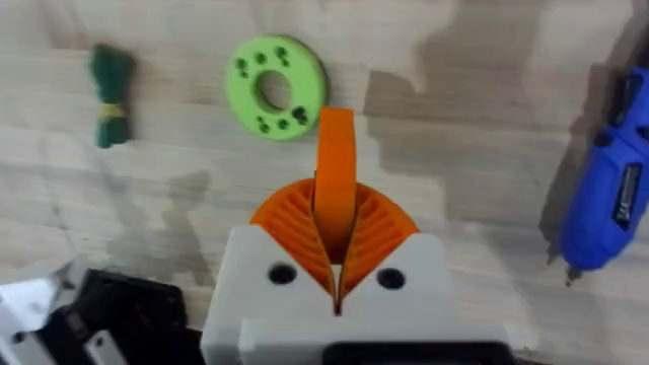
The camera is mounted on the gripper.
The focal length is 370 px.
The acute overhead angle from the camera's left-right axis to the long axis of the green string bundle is 85 deg.
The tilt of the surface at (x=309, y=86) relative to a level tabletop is 2 deg.
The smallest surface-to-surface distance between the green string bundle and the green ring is 11 centimeters.
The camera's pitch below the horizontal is 61 deg.
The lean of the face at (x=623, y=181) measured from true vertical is 80 deg.
